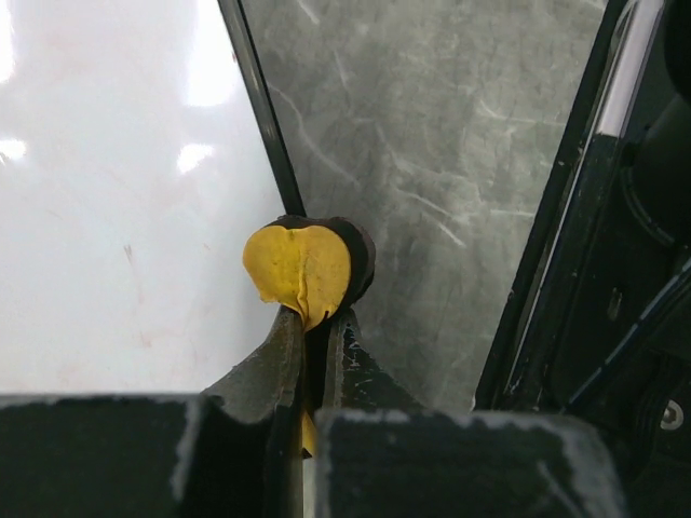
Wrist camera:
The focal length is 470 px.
Q1. How far away from the viewer does the yellow-black eraser at (305, 270) sit? Reply in plain English.
A1. It's 12.9 cm away.

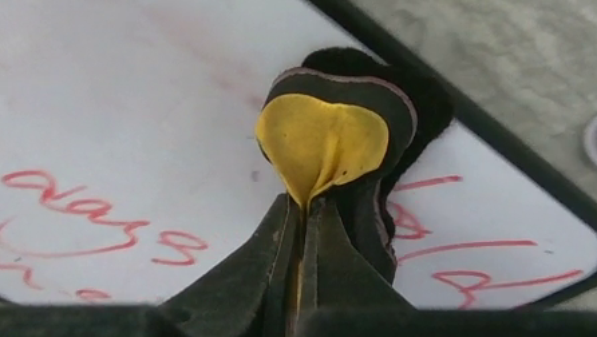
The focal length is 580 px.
Q2. How far away from the viewer does the yellow-black eraser at (327, 139) sit? Reply in plain English.
A2. It's 13.0 cm away.

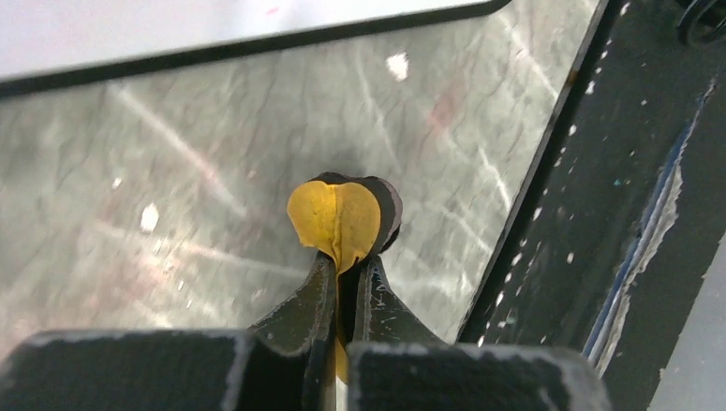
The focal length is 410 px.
Q3. How far away from the viewer does pixel (611, 69) sit? Reply in plain English.
A3. It's 18.1 cm away.

